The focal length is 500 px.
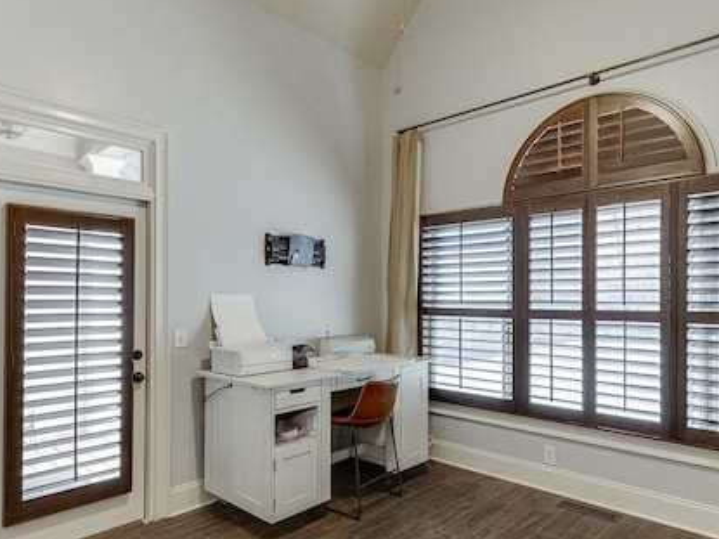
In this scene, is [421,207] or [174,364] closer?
[174,364]

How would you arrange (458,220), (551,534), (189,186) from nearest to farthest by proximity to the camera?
(551,534) < (189,186) < (458,220)

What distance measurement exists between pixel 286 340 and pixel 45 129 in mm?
2047

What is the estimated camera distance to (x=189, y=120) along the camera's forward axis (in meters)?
3.54

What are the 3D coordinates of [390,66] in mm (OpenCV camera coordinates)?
(311, -1894, 4867)

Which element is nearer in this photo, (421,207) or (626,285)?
(626,285)

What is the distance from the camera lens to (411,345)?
4.35m

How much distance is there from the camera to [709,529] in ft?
9.07

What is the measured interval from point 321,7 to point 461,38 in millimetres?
1162

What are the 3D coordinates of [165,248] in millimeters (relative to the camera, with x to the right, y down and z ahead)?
(-1233, -124, 3339)

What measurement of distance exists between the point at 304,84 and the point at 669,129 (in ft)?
8.92

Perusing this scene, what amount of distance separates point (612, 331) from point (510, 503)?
53.4 inches

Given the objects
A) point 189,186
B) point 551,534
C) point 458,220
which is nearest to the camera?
point 551,534

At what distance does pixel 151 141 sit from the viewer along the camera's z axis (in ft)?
10.9

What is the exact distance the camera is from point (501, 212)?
3.88 m

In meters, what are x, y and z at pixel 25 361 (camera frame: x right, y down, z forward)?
(-1.78, 0.50, 2.80)

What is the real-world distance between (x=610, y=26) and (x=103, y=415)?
4.07m

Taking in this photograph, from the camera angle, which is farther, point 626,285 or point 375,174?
point 375,174

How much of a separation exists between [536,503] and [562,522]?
0.30m

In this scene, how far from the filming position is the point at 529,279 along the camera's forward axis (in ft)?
12.2

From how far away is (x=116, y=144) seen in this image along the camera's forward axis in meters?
3.21

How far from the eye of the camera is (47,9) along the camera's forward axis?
2.98 m

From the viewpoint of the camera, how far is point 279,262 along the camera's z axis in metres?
3.94
